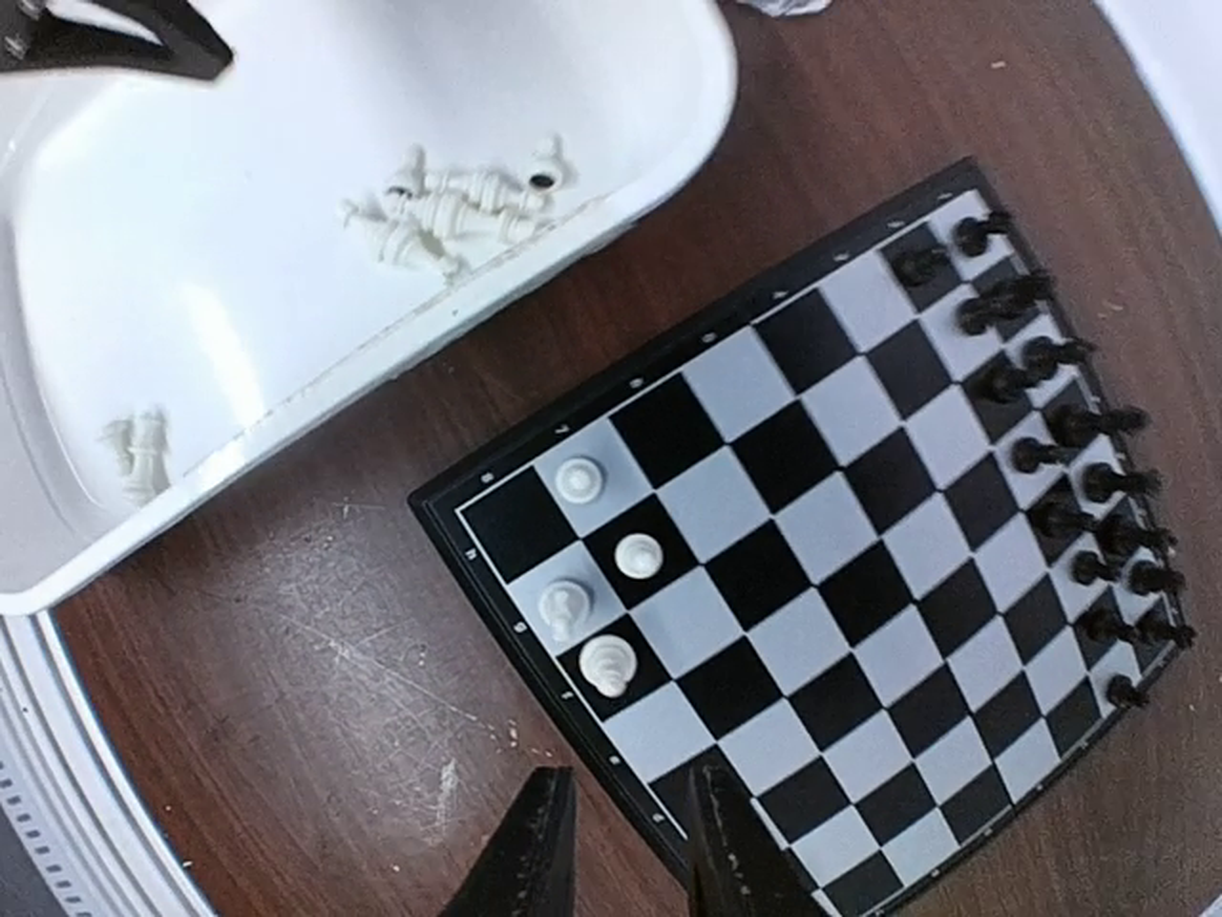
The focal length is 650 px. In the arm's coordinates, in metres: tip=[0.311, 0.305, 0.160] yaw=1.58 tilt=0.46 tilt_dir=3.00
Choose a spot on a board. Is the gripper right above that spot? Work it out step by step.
Board: pixel (860, 631)
Going straight down, the gripper lands at: (600, 623)
Offset right in the picture ≈ 0.100 m
Offset up in the picture ≈ -0.010 m
Picture right, in the arm's axes = (cos(yaw), sin(yaw)) = (cos(1.58), sin(1.58)) = (-0.009, 1.000)
Picture up, in the arm's axes = (-sin(yaw), cos(yaw)) = (-1.000, -0.009)
Move = offset right × picture right + offset up × picture up = 0.100 × (-0.009, 1.000) + (-0.010) × (-1.000, -0.009) = (0.009, 0.100) m
Goal = tip + move = (0.311, 0.305) + (0.009, 0.100) = (0.320, 0.405) m
Distance to move = √(0.009² + 0.100²) = 0.100 m
Lined up (within 0.02 m)? 0.100 ≥ 0.02, so no
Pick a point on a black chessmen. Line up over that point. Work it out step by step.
Black chessmen: pixel (974, 234)
Going straight down, the gripper lands at: (600, 623)
Offset right in the picture ≈ 0.158 m
Offset up in the picture ≈ 0.151 m
Picture right, in the arm's axes = (cos(yaw), sin(yaw)) = (cos(1.58), sin(1.58)) = (-0.009, 1.000)
Picture up, in the arm's axes = (-sin(yaw), cos(yaw)) = (-1.000, -0.009)
Move = offset right × picture right + offset up × picture up = 0.158 × (-0.009, 1.000) + 0.151 × (-1.000, -0.009) = (-0.152, 0.157) m
Goal = tip + move = (0.311, 0.305) + (-0.152, 0.157) = (0.159, 0.462) m
Distance to move = √((-0.152)² + 0.157²) = 0.219 m
Lined up before moving (within 0.02 m)? 0.219 ≥ 0.02, so no
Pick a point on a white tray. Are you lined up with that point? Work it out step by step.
White tray: pixel (184, 276)
Going straight down, the gripper lands at: (600, 623)
Offset right in the picture ≈ -0.184 m
Offset up in the picture ≈ 0.142 m
Picture right, in the arm's axes = (cos(yaw), sin(yaw)) = (cos(1.58), sin(1.58)) = (-0.009, 1.000)
Picture up, in the arm's axes = (-sin(yaw), cos(yaw)) = (-1.000, -0.009)
Move = offset right × picture right + offset up × picture up = -0.184 × (-0.009, 1.000) + 0.142 × (-1.000, -0.009) = (-0.140, -0.185) m
Goal = tip + move = (0.311, 0.305) + (-0.140, -0.185) = (0.171, 0.120) m
Distance to move = √((-0.140)² + (-0.185)²) = 0.232 m
Lined up (within 0.02 m)? 0.232 ≥ 0.02, so no
